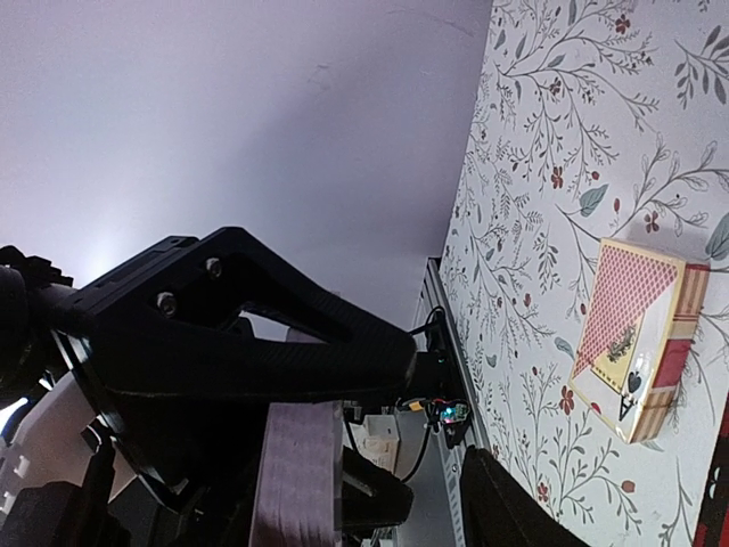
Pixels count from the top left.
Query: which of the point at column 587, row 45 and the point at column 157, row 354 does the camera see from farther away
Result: the point at column 587, row 45
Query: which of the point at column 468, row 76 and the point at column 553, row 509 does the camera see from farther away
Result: the point at column 468, row 76
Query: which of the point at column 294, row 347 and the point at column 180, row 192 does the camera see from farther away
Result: the point at column 180, row 192
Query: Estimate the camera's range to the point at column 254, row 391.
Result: 8.2 centimetres
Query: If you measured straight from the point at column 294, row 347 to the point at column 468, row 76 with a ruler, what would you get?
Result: 52.6 centimetres
